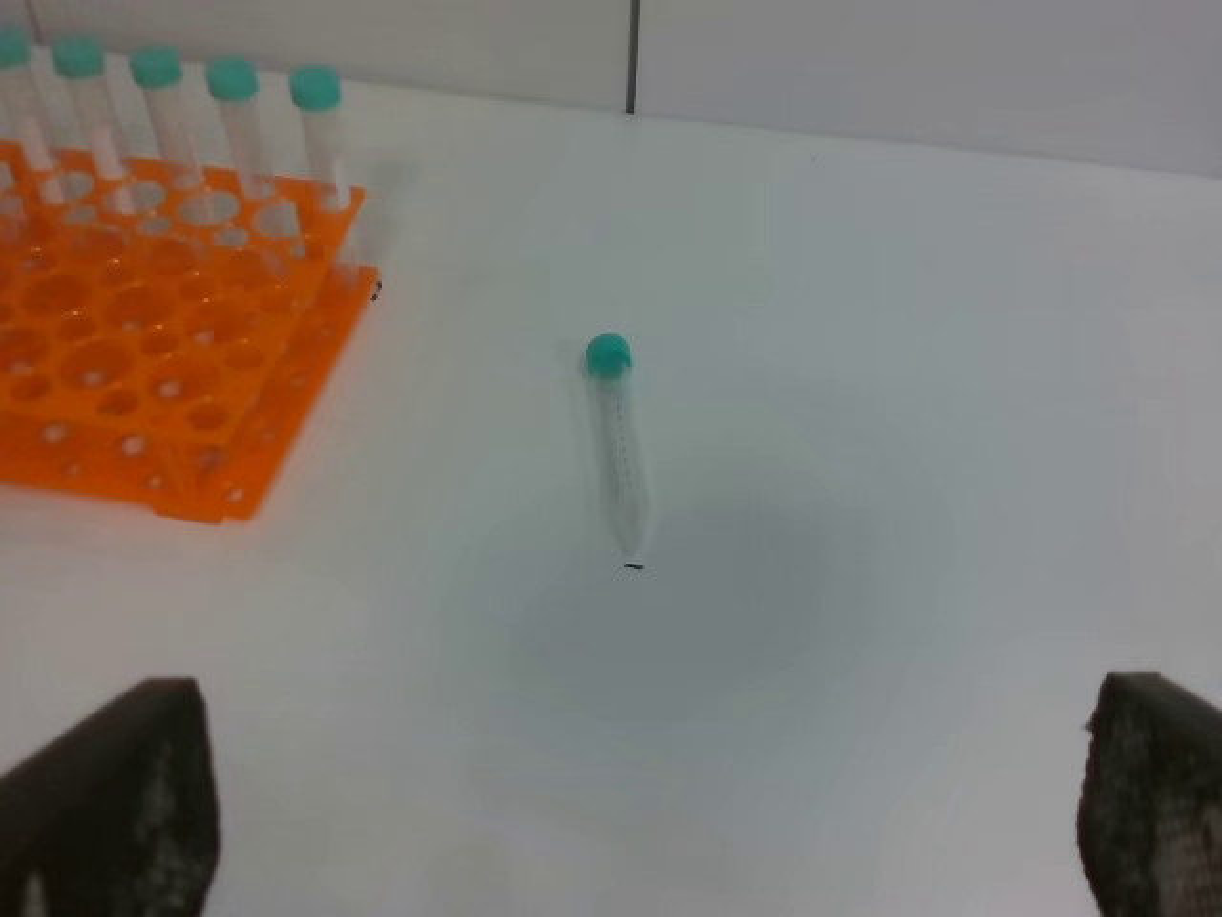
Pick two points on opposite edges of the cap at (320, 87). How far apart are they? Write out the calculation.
Actual size: about 2.1 cm
Endpoints: (291, 87), (338, 87)
Size in pixels = 338 - 291 = 47 px
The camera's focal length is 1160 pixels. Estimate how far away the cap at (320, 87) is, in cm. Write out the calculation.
Distance = focal length * actual size / size in pixels = 1160 * 2.1 / 47 = 51.8 cm
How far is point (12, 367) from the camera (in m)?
0.50
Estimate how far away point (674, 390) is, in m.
0.55
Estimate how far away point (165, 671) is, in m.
0.44
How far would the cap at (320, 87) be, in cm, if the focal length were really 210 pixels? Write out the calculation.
Distance = focal length * actual size / size in pixels = 210 * 2.1 / 47 = 9.4 cm
